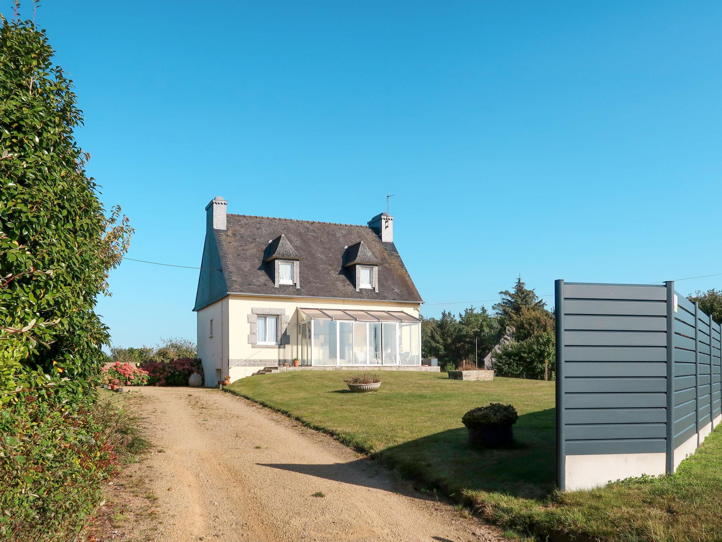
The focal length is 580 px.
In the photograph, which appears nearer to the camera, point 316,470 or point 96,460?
point 96,460

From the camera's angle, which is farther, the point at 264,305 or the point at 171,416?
the point at 264,305

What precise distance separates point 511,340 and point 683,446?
27196 millimetres

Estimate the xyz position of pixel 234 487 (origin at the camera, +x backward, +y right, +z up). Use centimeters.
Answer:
(-765, -167, -287)

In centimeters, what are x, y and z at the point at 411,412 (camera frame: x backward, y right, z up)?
(-1307, 113, -319)

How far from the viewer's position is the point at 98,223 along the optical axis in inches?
294

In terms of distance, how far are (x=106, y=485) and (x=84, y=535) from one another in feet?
6.46

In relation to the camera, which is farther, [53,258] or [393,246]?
[393,246]

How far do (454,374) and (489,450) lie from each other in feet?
43.4

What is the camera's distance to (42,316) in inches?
215

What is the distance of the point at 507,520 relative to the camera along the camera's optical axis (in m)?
6.16

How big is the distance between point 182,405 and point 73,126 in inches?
434

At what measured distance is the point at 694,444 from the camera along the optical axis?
8.67m

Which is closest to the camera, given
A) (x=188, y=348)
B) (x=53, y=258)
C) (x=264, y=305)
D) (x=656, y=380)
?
(x=53, y=258)

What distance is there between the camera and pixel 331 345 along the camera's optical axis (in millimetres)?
26028

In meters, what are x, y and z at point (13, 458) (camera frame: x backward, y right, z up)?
(-3.97, -2.40, -1.29)

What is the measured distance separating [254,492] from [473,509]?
9.12ft

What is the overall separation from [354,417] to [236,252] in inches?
627

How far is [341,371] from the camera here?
23.7 meters

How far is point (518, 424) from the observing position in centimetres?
1089

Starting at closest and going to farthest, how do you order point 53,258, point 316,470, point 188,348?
point 53,258 < point 316,470 < point 188,348

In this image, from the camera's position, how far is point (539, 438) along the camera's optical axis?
948cm

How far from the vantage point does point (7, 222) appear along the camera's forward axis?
516cm
